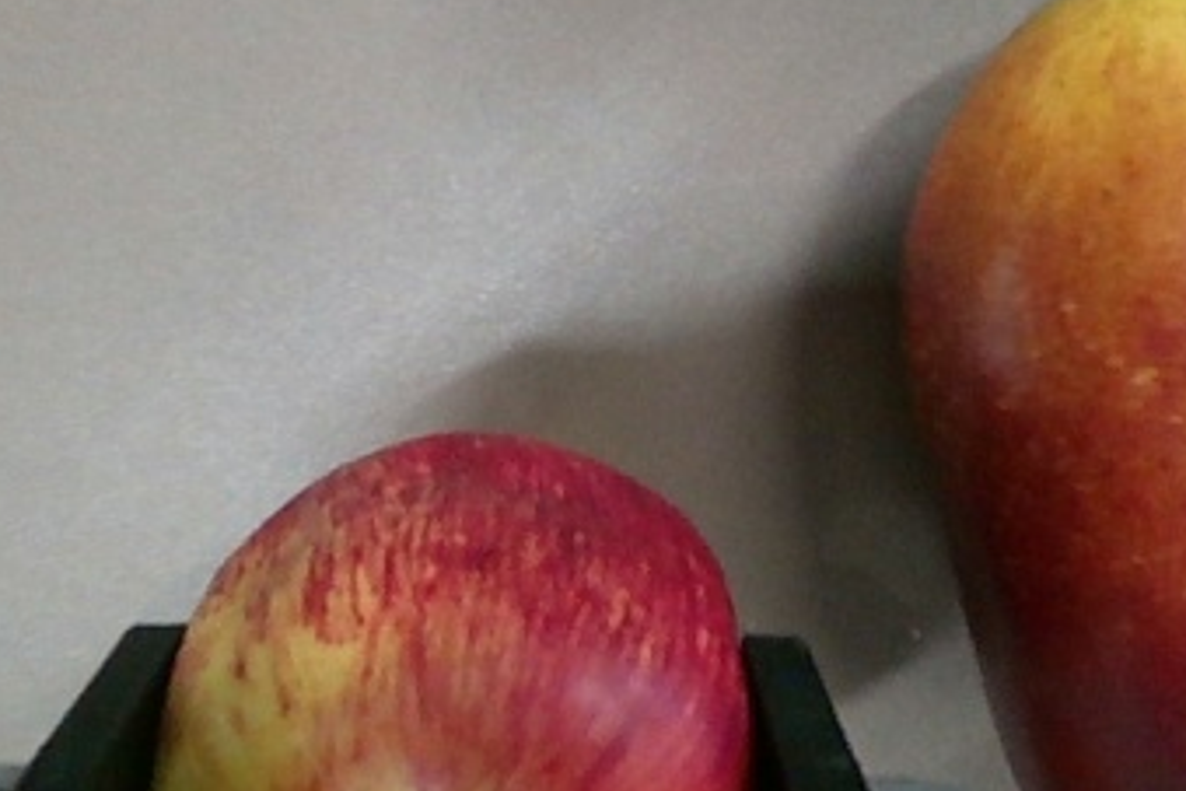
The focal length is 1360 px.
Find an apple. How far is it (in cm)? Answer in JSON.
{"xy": [453, 750], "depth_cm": 12.4}
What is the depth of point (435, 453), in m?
0.148
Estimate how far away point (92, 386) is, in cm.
22.5
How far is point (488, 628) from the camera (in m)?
0.128
